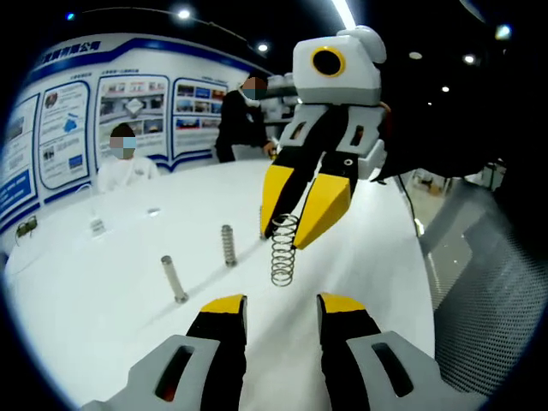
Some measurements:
<question>checking depth order, the surface at x=186, y=151 or the surface at x=187, y=271 nearer the camera?
[A] the surface at x=186, y=151
[B] the surface at x=187, y=271</question>
<answer>B</answer>
<question>How far do you reckon the surface at x=297, y=215 is from the surface at x=181, y=200?
[A] 336 millimeters
[B] 1594 millimeters
[C] 732 millimeters
[D] 154 millimeters</question>
<answer>A</answer>
<question>Looking at this photo, would you say the surface at x=181, y=200 is nearer to the camera than the surface at x=186, y=313?
[A] Yes
[B] No</question>
<answer>B</answer>
<question>How far into the scene is the surface at x=297, y=215, counting from the camera?
[A] 221 millimeters
[B] 407 millimeters</question>
<answer>B</answer>
<question>Quick one: how much further out is the surface at x=377, y=281 than the surface at x=360, y=306?
[A] 906 millimeters
[B] 237 millimeters
[C] 463 millimeters
[D] 121 millimeters</question>
<answer>D</answer>
<question>Not the pixel distance, the real one: how far is the surface at x=187, y=271 from the surface at x=360, y=306?
[A] 214 millimeters
[B] 99 millimeters</question>
<answer>A</answer>
